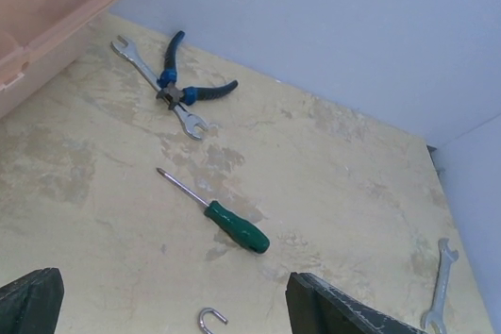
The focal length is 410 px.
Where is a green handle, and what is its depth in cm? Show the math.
Pixel: (242, 231)
Edge pixels: (208, 206), (266, 250)
Span in pixels = √((266 − 208)² + (250 − 206)²) = 73 px
Physical span ≈ 8.6 cm
Depth = focal length × physical span ÷ span in pixels = 410 × 8.6 ÷ 73 = 48.3 cm
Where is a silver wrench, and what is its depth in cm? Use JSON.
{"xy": [123, 45], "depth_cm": 52.9}
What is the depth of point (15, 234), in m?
0.367
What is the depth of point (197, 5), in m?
0.551
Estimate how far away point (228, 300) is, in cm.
45.1
